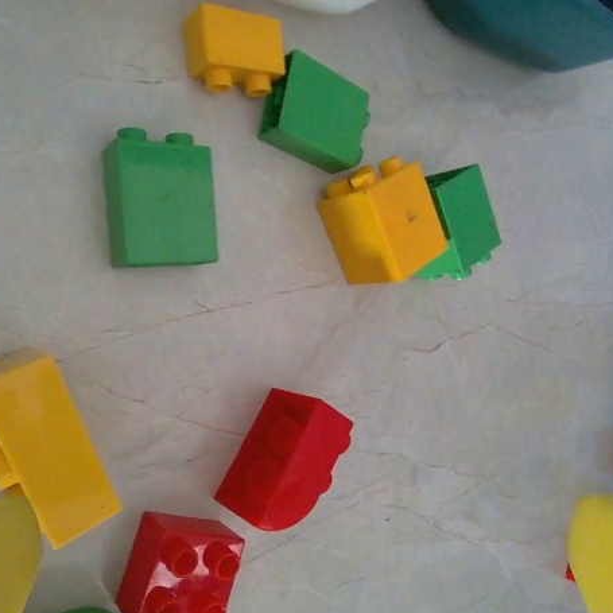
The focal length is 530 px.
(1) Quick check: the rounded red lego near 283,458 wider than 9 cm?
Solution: No.
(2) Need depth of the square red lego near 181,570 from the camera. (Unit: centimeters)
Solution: The depth is 16.6 cm.
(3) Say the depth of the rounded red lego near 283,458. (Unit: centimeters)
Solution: Looks like 17.9 cm.
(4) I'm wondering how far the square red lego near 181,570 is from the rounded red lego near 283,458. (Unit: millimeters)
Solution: My estimate is 47 mm.
